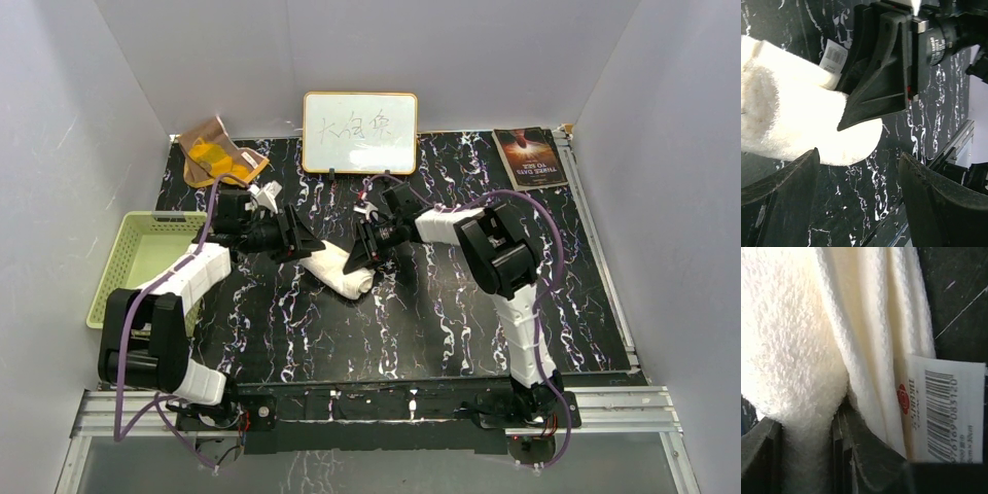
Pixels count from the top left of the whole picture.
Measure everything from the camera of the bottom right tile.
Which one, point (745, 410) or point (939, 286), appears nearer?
point (939, 286)

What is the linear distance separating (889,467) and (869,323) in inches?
2.00

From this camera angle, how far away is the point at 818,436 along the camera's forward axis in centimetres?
12.3

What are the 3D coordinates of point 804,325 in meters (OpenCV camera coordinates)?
(-0.020, -0.015, 0.114)

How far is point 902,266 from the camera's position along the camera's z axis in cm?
10.5

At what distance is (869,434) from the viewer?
0.351 feet

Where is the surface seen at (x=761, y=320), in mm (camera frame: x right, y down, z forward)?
(-34, -16, 114)

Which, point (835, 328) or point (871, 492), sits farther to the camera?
point (835, 328)

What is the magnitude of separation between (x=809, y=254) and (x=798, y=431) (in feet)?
0.19

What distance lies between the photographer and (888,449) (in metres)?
0.09

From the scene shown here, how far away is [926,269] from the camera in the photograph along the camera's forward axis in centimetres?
10.6

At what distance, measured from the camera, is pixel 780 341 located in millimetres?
115

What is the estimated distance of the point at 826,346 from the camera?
117mm

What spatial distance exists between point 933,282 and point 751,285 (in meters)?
0.06

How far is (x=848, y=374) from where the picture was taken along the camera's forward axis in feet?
0.41

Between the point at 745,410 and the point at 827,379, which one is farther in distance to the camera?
the point at 745,410

